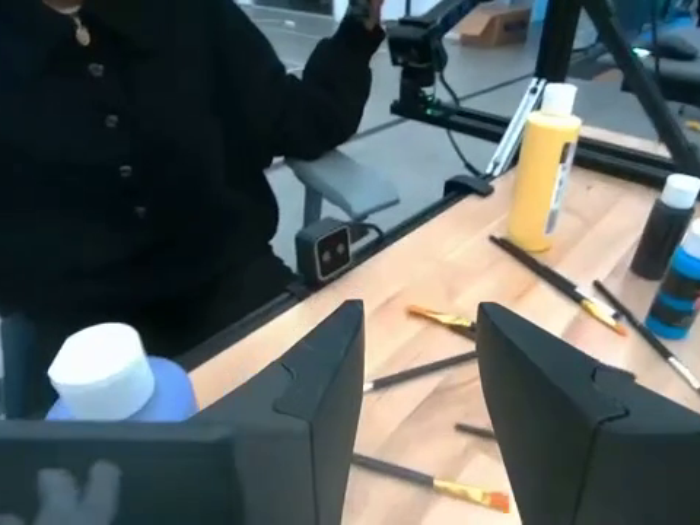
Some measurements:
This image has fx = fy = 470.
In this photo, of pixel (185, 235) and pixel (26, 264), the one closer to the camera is pixel (26, 264).
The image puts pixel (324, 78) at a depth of 0.729 meters.
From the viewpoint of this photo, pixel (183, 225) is 0.636 meters away.
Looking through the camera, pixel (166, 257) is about 0.641 meters away.
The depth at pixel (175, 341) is 0.669 meters.
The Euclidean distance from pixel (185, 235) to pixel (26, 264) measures 0.176 meters.
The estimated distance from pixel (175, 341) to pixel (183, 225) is 0.163 meters.
